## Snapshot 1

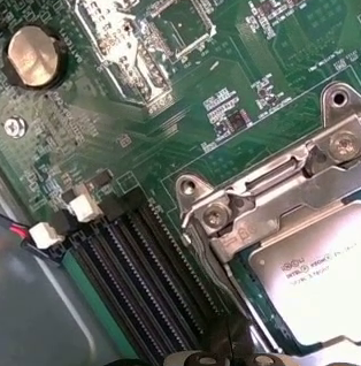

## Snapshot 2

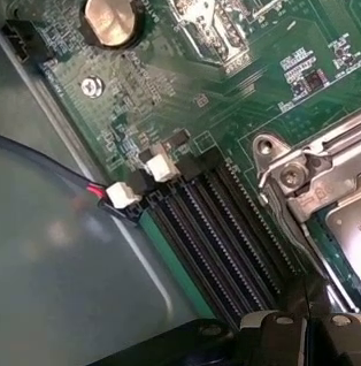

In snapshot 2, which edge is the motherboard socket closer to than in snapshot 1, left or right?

Right.

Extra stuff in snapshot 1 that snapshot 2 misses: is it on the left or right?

Right.

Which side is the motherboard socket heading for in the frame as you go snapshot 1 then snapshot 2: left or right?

Right.

